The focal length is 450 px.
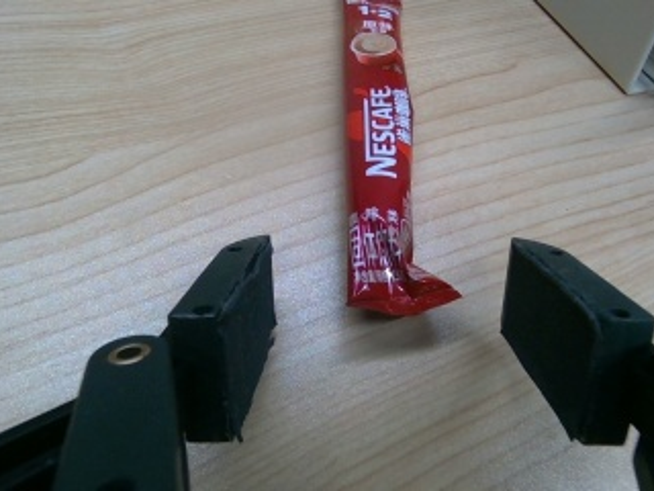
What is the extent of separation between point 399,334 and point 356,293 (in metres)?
0.017

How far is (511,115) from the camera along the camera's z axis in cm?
15.7

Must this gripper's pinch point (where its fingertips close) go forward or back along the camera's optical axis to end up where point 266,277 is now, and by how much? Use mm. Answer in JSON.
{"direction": "back", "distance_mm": 26}

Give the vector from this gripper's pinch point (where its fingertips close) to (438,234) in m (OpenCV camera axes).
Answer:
(0.017, -0.011, 0.015)

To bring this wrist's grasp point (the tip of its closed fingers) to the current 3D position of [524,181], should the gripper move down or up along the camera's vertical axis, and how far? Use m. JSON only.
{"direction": "up", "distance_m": 0.028}

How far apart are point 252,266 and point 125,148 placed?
0.079 m

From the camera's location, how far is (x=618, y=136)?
0.510 feet

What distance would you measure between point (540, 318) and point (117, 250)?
0.102 metres

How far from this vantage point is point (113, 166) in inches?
5.18

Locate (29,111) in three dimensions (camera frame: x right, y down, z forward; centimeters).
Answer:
(-9.1, -4.1, 14.0)

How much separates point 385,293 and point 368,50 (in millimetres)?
88

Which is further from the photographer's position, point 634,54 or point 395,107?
point 634,54

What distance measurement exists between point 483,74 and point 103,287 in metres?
0.149

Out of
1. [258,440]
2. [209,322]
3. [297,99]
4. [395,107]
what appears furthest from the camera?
[297,99]

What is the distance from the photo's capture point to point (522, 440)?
0.099 metres

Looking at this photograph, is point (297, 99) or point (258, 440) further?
point (297, 99)

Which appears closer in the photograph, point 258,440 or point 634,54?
point 258,440

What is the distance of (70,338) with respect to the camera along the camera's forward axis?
0.347 feet

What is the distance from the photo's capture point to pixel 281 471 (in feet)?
0.308

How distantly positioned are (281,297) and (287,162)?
0.045 meters

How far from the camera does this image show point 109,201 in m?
0.125

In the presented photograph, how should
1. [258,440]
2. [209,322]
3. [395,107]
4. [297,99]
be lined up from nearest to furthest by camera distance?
1. [209,322]
2. [258,440]
3. [395,107]
4. [297,99]

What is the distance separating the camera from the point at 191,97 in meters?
0.149

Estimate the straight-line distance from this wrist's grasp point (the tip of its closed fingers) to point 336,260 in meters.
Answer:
0.015

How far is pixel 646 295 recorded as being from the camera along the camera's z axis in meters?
0.121

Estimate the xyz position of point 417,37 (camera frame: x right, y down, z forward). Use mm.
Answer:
(37, -83, 176)

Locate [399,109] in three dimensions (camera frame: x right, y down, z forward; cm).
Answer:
(2.1, -4.0, 12.9)
